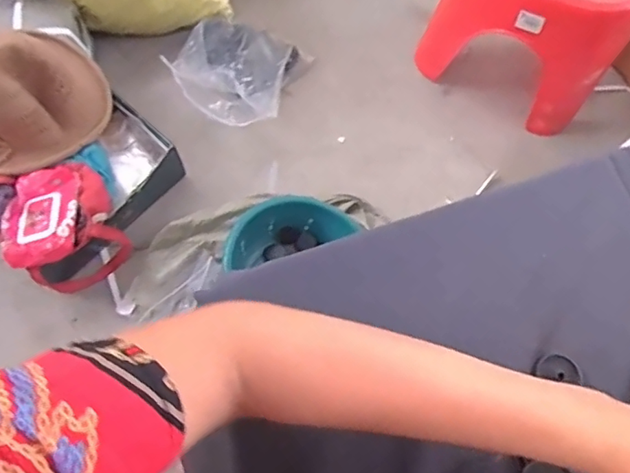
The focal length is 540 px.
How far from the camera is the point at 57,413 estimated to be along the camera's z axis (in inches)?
9.06

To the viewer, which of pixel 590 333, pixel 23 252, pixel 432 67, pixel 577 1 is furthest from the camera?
pixel 432 67

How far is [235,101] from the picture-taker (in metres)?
1.003

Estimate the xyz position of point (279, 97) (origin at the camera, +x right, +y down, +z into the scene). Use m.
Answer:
(-0.068, -0.267, 1.028)

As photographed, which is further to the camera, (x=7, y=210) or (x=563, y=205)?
(x=7, y=210)

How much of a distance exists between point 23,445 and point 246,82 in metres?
0.874

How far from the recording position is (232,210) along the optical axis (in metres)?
0.895

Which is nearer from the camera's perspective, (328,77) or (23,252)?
(23,252)

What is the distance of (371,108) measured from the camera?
1056 millimetres

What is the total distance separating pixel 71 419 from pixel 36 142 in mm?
740

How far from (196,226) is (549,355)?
2.059 ft

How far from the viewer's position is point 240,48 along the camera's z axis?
1.031 metres

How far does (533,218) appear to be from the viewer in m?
0.445

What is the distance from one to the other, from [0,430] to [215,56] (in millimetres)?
914

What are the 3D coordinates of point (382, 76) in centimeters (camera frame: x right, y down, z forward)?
(13.1, -31.3, 105.7)

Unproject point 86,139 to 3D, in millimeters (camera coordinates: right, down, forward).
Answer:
(-377, -159, 870)

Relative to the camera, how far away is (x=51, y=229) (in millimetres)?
796

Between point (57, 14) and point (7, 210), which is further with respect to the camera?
point (57, 14)

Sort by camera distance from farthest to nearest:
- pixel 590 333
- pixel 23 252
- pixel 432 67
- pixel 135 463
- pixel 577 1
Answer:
pixel 432 67 → pixel 577 1 → pixel 23 252 → pixel 590 333 → pixel 135 463

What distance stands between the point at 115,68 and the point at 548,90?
2.805ft

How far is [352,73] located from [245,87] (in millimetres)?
215

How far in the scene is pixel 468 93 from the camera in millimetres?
1057

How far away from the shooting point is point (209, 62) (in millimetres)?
1021
